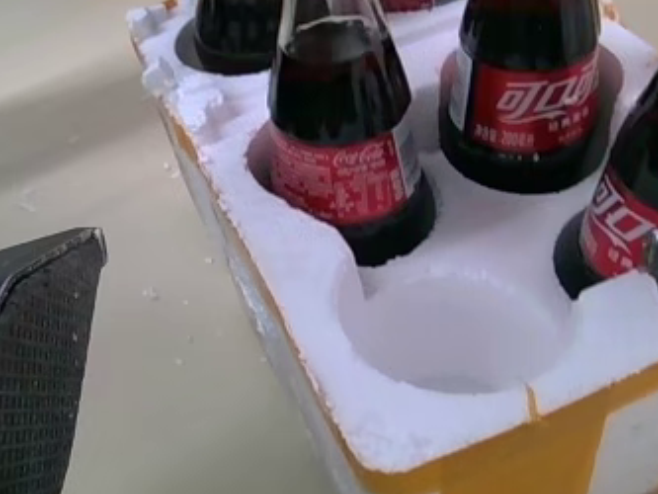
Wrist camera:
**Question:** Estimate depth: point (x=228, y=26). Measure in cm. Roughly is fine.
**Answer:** 31

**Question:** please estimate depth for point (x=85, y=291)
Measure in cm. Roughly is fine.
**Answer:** 9

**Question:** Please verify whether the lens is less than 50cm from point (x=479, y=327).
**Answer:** Yes.

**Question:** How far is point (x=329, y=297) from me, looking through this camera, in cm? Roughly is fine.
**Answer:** 23

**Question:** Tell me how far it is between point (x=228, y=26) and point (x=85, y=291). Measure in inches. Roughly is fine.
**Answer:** 9

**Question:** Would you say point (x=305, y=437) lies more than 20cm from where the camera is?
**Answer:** Yes.

